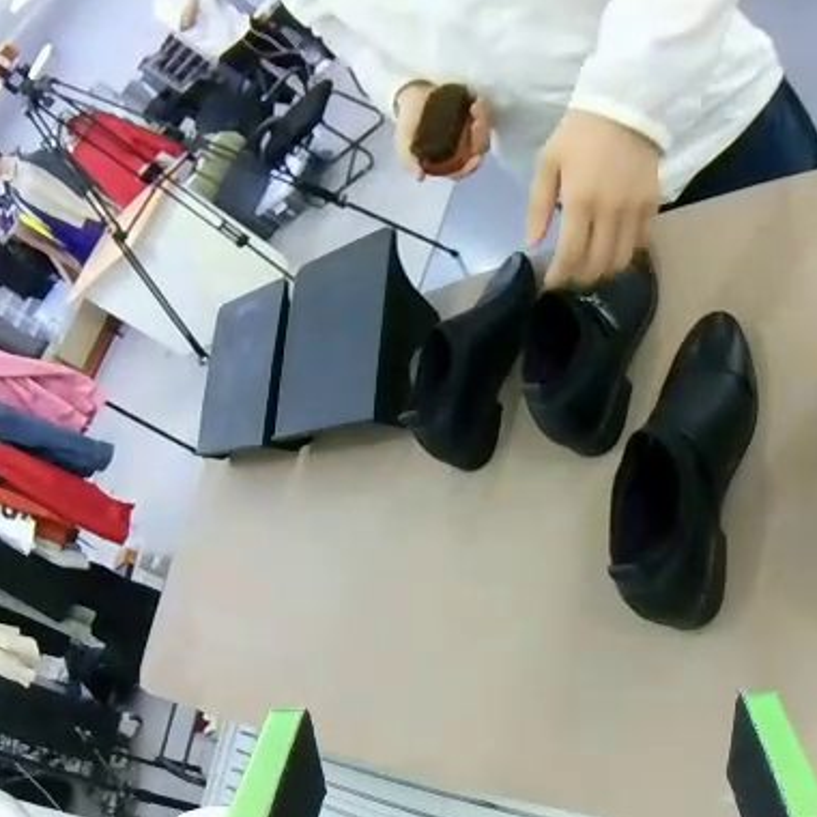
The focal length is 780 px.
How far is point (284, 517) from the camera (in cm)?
102.6
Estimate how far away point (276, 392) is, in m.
1.042
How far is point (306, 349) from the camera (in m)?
0.986
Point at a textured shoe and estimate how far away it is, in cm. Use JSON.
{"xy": [585, 334], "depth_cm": 66.9}
